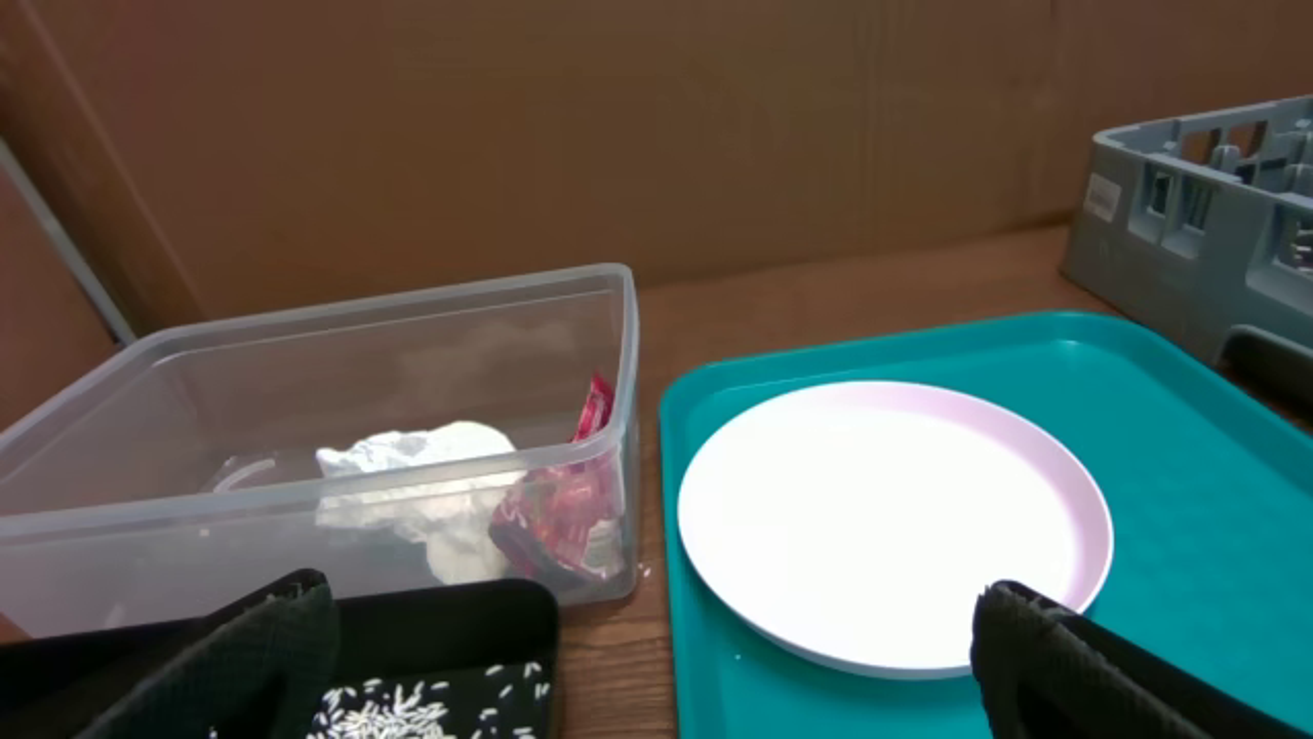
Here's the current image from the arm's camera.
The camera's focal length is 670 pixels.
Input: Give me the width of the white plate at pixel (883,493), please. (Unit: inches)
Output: 7.1 in
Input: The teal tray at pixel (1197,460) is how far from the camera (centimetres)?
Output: 32.5 cm
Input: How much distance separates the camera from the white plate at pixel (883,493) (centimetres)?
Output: 33.2 cm
